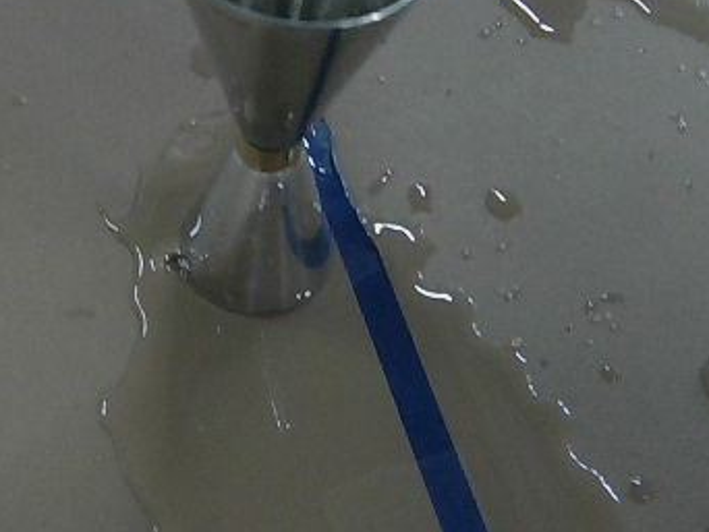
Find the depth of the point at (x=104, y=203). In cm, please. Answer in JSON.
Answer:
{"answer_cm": 25.7}
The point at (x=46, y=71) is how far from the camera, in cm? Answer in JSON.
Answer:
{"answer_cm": 27.4}
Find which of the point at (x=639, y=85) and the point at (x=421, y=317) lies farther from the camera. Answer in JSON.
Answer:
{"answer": "point at (x=639, y=85)"}
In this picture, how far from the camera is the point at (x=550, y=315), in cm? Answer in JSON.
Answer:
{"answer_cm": 26.1}
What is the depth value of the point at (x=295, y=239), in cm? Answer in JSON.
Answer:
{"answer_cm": 24.1}
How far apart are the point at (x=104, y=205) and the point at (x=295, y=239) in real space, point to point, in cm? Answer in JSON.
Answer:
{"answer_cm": 5.6}
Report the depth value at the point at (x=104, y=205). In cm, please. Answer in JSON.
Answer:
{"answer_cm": 25.7}
